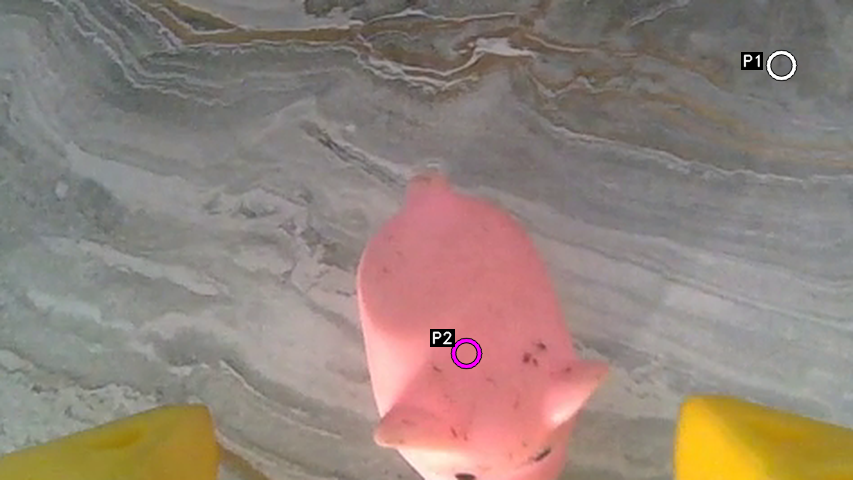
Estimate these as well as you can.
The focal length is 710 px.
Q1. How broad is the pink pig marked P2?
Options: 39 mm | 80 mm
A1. 39 mm

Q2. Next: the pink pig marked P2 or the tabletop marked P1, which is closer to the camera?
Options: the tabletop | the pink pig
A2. the pink pig

